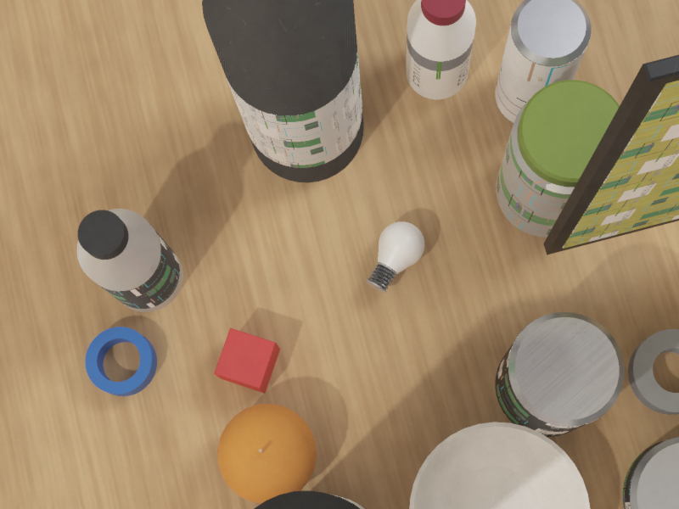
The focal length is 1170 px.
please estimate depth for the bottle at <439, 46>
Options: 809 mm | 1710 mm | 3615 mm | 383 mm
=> 809 mm
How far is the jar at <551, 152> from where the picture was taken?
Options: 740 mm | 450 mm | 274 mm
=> 740 mm
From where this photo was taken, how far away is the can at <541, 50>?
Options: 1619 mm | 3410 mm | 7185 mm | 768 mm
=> 768 mm
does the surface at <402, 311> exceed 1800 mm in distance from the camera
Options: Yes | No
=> No
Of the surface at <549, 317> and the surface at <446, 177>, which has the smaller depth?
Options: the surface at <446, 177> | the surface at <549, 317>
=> the surface at <549, 317>
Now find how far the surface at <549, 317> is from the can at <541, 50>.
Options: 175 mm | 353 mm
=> 175 mm
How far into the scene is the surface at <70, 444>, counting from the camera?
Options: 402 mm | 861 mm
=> 861 mm
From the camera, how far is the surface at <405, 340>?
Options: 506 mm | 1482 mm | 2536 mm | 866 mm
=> 866 mm
